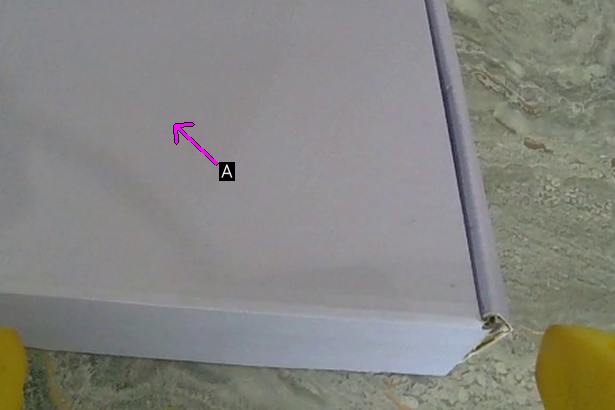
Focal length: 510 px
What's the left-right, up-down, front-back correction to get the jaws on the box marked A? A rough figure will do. left by 3 cm, up by 2 cm and forward by 7 cm
